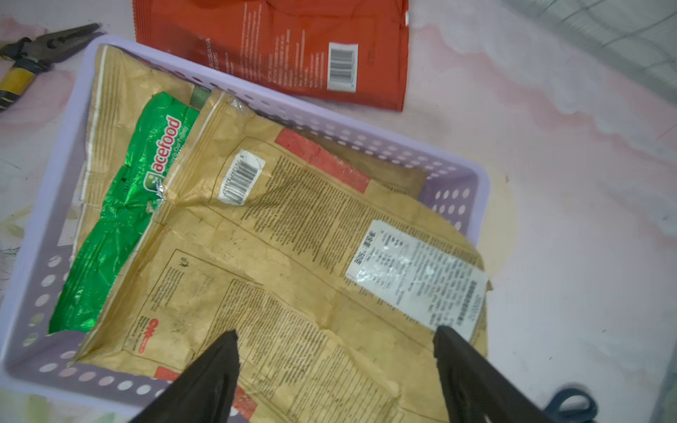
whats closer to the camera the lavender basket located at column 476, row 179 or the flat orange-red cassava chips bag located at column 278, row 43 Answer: lavender basket
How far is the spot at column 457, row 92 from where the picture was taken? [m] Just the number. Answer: 0.293
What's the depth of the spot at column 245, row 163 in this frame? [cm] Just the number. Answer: 18.4
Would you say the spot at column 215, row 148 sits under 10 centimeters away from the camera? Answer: Nope.
